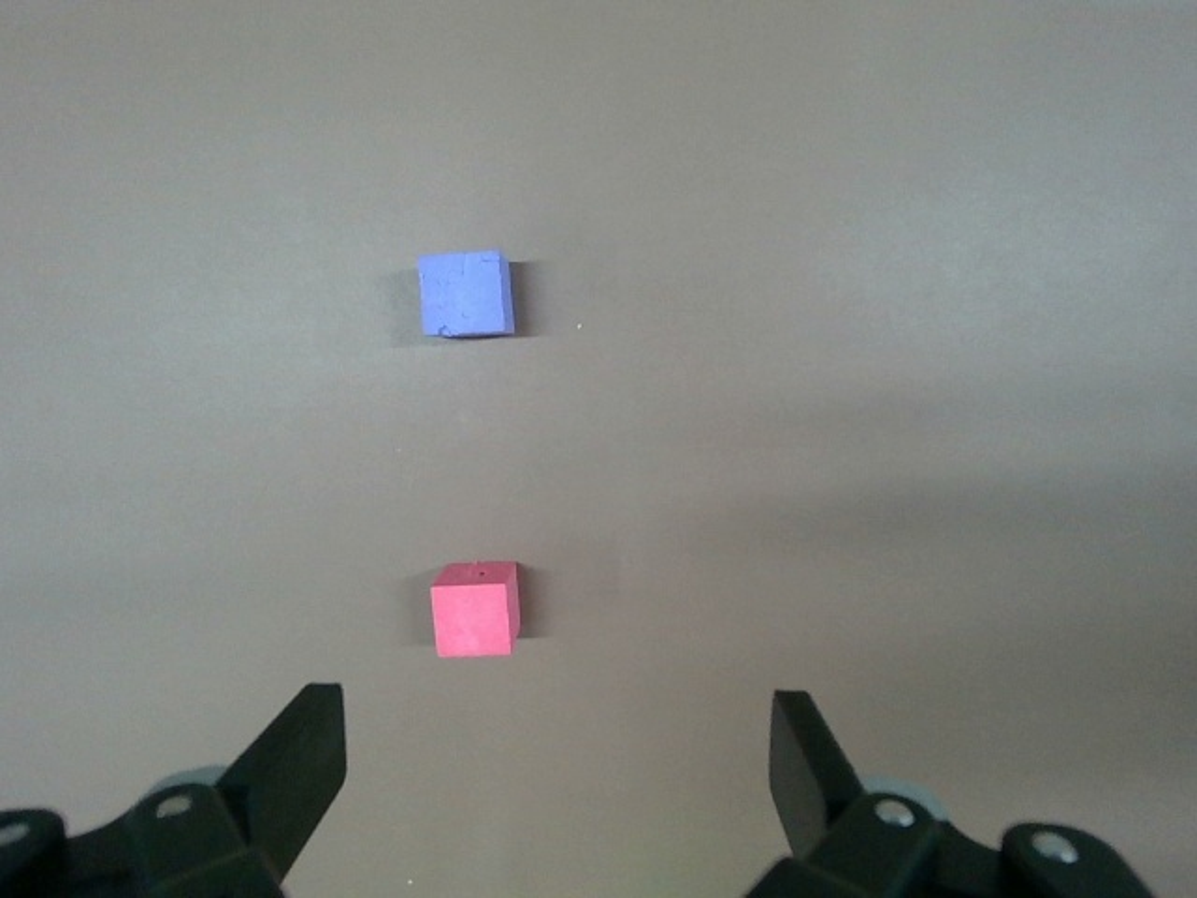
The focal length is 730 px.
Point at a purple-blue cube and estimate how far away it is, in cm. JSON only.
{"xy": [462, 285], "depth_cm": 53.6}
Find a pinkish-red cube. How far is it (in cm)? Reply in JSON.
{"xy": [475, 593], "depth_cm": 56.9}
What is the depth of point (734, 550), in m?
0.623
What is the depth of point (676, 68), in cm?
56.6
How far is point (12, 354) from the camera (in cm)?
59.9
